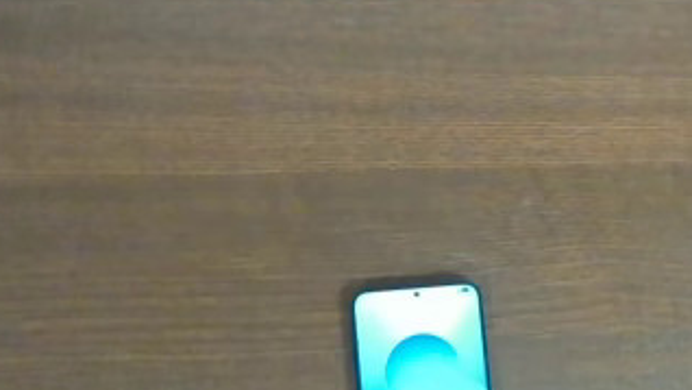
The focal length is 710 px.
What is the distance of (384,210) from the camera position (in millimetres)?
426

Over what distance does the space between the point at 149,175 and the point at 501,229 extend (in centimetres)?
20.5

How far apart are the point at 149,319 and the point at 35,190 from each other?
9.3 cm

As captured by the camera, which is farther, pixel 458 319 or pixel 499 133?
pixel 499 133

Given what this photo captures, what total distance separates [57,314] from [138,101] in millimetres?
126

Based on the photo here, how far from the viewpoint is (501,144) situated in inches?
17.29

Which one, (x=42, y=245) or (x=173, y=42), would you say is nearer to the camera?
(x=42, y=245)

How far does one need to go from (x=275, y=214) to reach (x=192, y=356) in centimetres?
9.1

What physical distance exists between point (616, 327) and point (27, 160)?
0.35m

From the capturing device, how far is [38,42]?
440 mm

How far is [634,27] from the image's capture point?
0.46 m

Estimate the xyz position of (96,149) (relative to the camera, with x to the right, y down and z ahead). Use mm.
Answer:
(-135, -24, 427)

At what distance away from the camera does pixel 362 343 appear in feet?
1.31

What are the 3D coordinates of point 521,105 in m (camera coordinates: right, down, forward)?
(0.112, -0.057, 0.446)

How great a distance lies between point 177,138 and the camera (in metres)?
0.43

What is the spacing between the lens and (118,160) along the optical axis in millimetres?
426

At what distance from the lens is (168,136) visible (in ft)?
1.41

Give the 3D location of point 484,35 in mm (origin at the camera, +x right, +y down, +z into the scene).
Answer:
(90, -102, 456)

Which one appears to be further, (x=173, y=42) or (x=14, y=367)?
(x=173, y=42)

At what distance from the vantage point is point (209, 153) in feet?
1.41

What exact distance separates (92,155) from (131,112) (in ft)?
0.11
